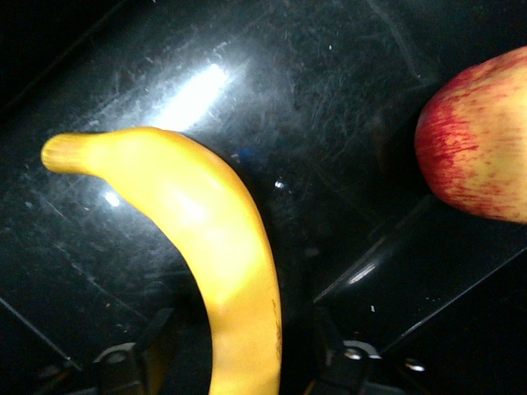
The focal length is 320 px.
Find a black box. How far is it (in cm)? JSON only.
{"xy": [329, 99], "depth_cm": 15.2}
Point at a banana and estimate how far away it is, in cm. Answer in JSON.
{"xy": [206, 214], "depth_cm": 12.3}
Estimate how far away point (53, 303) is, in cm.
16.5
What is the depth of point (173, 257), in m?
0.163
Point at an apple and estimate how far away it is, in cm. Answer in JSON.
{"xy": [482, 139], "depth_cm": 10.7}
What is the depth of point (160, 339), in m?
0.133
